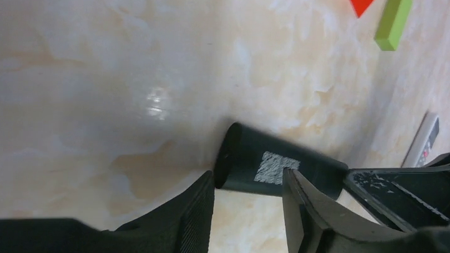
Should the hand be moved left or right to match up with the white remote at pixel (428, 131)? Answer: right
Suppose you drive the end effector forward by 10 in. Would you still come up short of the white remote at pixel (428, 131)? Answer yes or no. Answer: no
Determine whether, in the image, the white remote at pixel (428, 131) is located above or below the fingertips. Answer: above
